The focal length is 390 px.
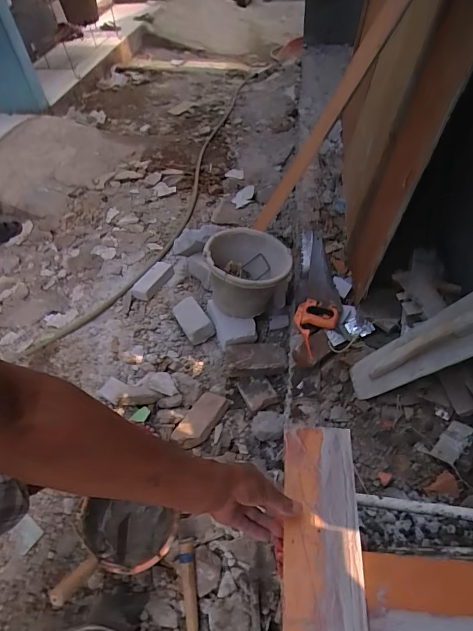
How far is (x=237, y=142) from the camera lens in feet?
7.620

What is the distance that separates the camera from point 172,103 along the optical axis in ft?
8.102

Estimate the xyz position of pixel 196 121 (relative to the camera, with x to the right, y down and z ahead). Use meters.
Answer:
(-0.248, -1.188, 2.416)

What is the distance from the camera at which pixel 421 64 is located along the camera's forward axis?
43.19 inches

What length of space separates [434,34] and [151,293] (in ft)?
3.892

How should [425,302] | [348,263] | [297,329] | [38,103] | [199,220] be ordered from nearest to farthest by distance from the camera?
[425,302], [297,329], [348,263], [199,220], [38,103]

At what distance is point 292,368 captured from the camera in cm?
124.3

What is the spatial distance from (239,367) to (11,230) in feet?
4.427

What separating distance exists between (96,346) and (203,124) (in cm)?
156.8

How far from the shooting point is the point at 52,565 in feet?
3.404

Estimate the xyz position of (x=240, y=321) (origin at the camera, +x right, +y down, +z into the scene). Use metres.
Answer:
(0.014, 0.020, 1.399)

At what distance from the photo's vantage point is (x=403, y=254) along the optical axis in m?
1.348

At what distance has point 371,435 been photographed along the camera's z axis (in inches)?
42.59

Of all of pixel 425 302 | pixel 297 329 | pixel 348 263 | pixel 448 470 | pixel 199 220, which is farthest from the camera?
pixel 199 220

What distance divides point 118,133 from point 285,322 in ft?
5.634

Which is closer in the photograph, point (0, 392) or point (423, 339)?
point (0, 392)

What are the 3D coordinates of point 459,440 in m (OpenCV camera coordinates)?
(0.564, 0.316, 0.995)

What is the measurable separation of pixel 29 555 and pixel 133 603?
31.1 cm

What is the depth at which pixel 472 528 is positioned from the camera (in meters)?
0.877

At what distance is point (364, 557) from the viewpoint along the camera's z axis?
515mm

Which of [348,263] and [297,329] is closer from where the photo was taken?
[297,329]

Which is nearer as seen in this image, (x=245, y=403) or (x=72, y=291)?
(x=245, y=403)

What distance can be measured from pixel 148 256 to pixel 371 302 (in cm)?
95.0
